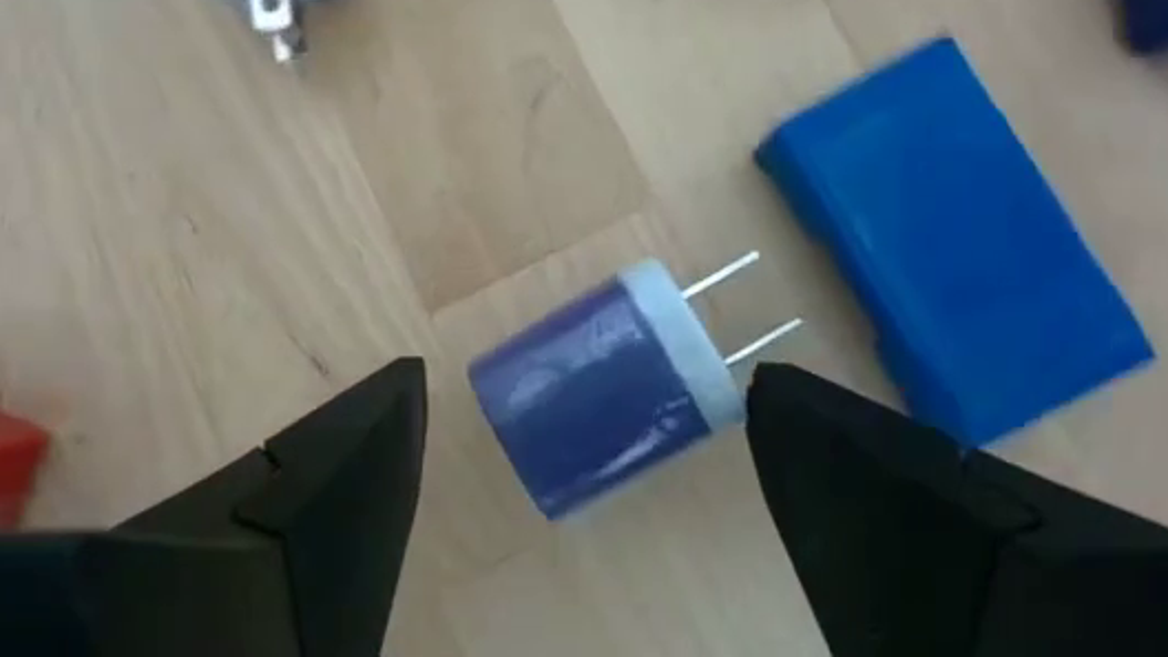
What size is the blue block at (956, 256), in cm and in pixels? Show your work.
True span ≈ 5.8 cm
Endpoints: (851, 87), (1051, 408)
Apparent span = sqrt((1051 - 851)^2 + (408 - 87)^2) = 378 px
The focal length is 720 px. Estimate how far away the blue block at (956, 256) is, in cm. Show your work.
Distance from the camera = focal length * true span / apparent span = 720 * 5.8 / 378 = 11.0 cm
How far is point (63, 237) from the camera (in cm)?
13.7
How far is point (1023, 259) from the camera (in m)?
0.111
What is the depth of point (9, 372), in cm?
13.4
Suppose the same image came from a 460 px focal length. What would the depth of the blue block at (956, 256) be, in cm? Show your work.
Distance from the camera = focal length * true span / apparent span = 460 * 5.8 / 378 = 7.1 cm
